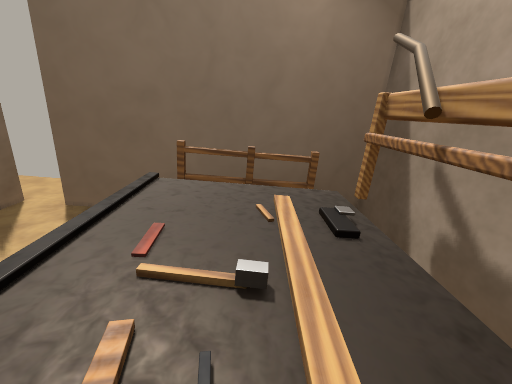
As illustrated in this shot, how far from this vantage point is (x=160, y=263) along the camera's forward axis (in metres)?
0.736

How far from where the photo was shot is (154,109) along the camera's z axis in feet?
7.946

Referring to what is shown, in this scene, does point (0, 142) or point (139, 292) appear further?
point (0, 142)

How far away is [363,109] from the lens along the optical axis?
97.60 inches

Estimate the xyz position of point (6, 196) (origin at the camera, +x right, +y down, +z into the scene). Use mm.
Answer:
(-2711, 49, 2539)

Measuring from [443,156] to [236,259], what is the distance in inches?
37.77

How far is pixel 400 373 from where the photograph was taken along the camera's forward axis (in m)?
0.475

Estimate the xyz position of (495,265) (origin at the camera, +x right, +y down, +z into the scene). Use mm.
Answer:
(1299, 399, 1268)

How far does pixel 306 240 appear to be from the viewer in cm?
95.4

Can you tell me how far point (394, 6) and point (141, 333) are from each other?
3065mm

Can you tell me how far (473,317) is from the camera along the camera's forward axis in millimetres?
636

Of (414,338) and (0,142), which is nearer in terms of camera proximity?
(414,338)

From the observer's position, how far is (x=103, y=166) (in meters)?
2.599

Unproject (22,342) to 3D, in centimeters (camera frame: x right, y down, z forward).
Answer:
(-46.7, 30.1, 46.7)

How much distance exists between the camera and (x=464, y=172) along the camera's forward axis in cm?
148.7

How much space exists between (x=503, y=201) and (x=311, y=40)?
198.4 cm

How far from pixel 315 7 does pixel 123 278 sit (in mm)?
2645

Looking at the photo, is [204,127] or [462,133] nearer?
[462,133]

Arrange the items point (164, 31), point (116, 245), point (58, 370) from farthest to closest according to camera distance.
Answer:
point (164, 31), point (116, 245), point (58, 370)

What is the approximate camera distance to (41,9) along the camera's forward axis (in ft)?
6.959

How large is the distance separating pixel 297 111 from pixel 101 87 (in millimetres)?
2000

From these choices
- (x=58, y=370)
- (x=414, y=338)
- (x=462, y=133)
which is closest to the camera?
(x=58, y=370)

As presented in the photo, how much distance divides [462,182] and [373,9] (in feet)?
5.921
